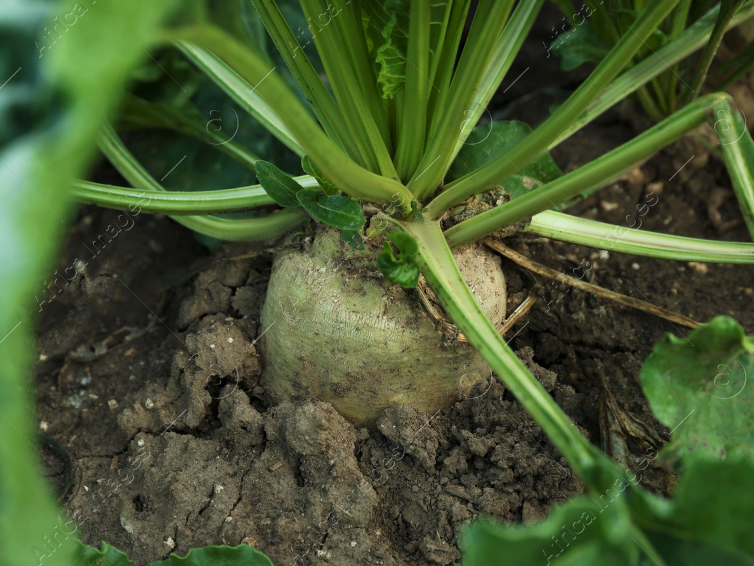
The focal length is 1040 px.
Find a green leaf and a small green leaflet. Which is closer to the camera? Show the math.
Green leaf: pixel (728, 394), depth: about 39.2 cm
Small green leaflet: pixel (496, 147), depth: about 53.8 cm
Depths: 39.2 < 53.8
Closer to the camera: green leaf
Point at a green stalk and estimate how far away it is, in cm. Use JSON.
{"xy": [585, 175], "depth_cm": 43.6}
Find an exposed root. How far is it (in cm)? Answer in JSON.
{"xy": [589, 286], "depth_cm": 53.3}
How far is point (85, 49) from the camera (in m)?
0.28
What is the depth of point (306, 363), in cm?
50.9
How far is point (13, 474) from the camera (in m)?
0.28
